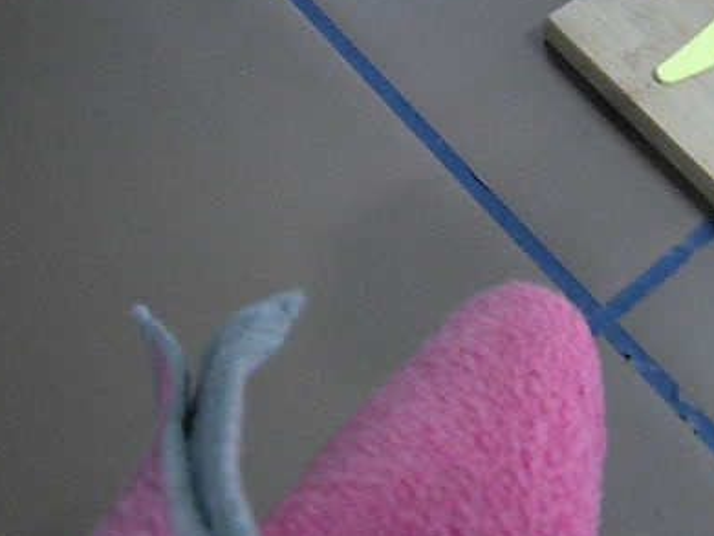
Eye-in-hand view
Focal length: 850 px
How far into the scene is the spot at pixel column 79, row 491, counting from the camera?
0.39 m.
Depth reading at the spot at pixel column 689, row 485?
0.37 m.
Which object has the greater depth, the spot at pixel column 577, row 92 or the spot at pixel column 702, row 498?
The spot at pixel column 577, row 92.
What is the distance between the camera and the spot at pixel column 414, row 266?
0.42 m.
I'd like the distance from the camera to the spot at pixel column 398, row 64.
0.47 m.
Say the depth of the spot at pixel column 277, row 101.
0.46 m.
